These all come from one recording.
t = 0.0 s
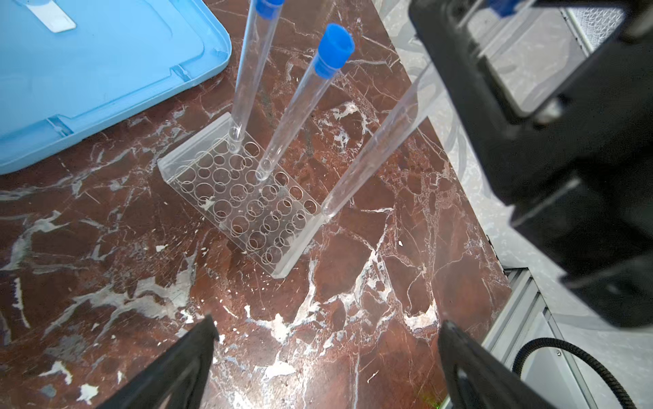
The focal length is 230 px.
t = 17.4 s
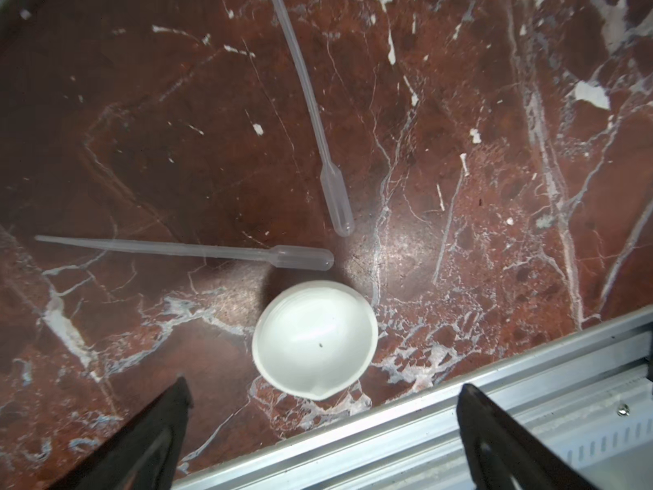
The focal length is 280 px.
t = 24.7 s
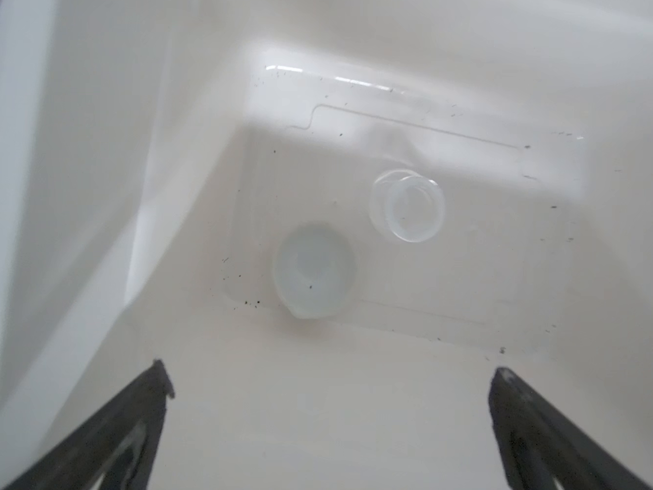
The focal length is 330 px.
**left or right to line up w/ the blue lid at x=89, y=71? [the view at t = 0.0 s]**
left

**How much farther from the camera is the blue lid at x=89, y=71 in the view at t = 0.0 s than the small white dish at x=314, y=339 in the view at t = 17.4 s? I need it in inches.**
1.3

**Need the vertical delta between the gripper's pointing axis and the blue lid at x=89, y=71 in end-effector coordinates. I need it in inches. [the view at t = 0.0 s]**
up 3.7

